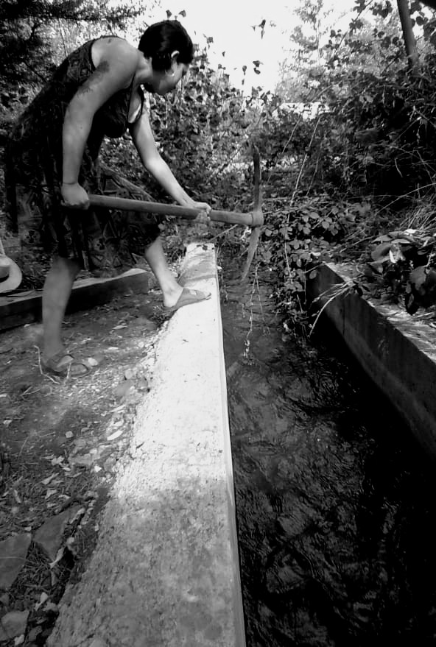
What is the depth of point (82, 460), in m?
1.430
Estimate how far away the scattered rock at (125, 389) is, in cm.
187.6
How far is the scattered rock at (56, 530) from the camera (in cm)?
113.6
